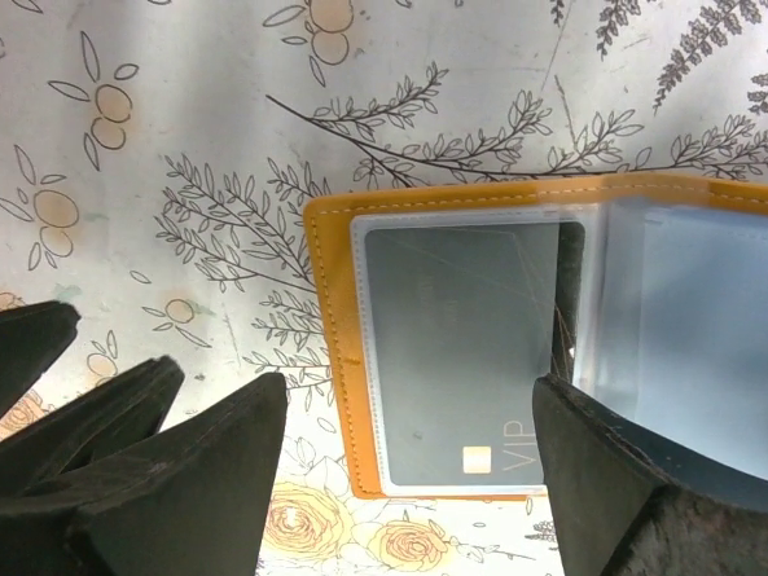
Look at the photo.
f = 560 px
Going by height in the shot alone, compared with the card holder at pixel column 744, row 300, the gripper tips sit lower.
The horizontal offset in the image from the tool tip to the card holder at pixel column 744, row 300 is 0.072 m right.
